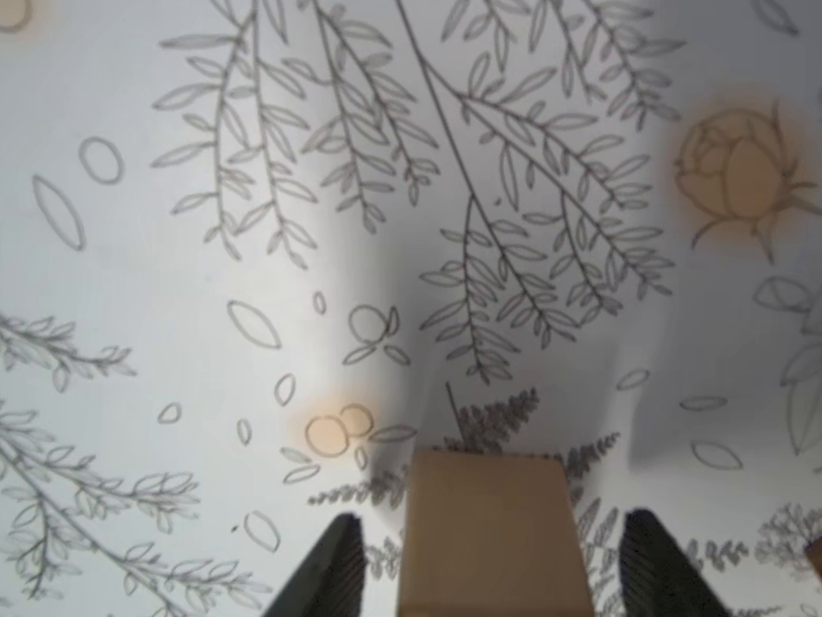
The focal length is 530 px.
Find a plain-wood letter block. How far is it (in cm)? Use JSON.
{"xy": [496, 608], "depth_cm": 7.6}
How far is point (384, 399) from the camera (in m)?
0.097
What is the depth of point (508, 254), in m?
0.088
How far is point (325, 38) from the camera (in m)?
0.074
